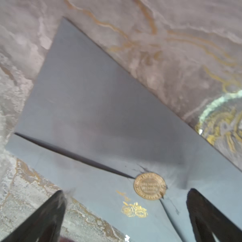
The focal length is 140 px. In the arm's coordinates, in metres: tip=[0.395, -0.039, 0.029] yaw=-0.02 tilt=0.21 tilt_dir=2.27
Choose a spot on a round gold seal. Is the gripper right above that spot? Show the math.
Round gold seal: at (150, 186)
Going straight down, the gripper lands at: (129, 177)
Gap right in the picture ≈ 0.017 m
Gap up in the picture ≈ -0.007 m
Picture right, in the arm's axes = (cos(yaw), sin(yaw)) = (cos(-0.02), sin(-0.02)) = (1.000, -0.020)
Picture up, in the arm's axes = (-sin(yaw), cos(yaw)) = (0.020, 1.000)
Move = gap right · picture right + gap up · picture up = 0.017 · (1.000, -0.020) + (-0.007) · (0.020, 1.000) = (0.017, -0.007) m
Goal = tip + move = (0.395, -0.039) + (0.017, -0.007) = (0.412, -0.046) m
Length of the move = √(0.017² + (-0.007)²) = 0.018 m
Lined up (within 0.02 m)? 0.018 < 0.02, so yes
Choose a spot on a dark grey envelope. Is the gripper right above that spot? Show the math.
Dark grey envelope: at (102, 115)
Going straight down, the gripper lands at: (129, 177)
Gap right in the picture ≈ -0.020 m
Gap up in the picture ≈ 0.050 m
Picture right, in the arm's axes = (cos(yaw), sin(yaw)) = (cos(-0.02), sin(-0.02)) = (1.000, -0.020)
Picture up, in the arm's axes = (-sin(yaw), cos(yaw)) = (0.020, 1.000)
Move = gap right · picture right + gap up · picture up = -0.020 · (1.000, -0.020) + 0.050 · (0.020, 1.000) = (-0.019, 0.050) m
Goal = tip + move = (0.395, -0.039) + (-0.019, 0.050) = (0.376, 0.011) m
Length of the move = √((-0.019)² + 0.050²) = 0.053 m
Lined up (within 0.02 m)? 0.053 ≥ 0.02, so no
